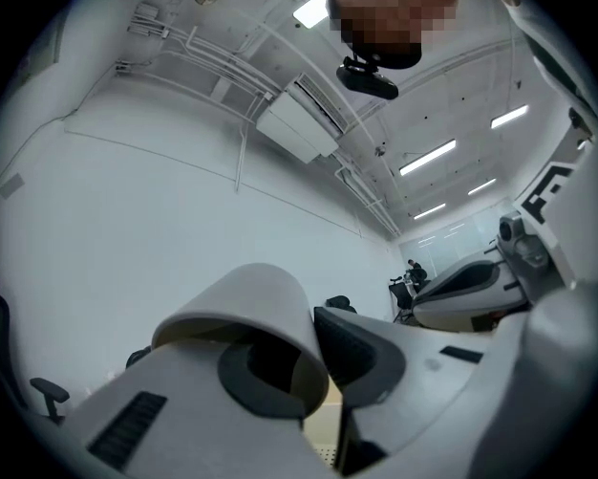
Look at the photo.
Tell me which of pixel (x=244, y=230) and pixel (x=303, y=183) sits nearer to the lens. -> Pixel (x=244, y=230).
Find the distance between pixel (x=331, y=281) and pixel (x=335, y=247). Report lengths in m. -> 0.54 m.
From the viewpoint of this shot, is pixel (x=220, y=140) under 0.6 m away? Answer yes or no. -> No.
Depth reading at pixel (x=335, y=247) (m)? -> 1.99 m.
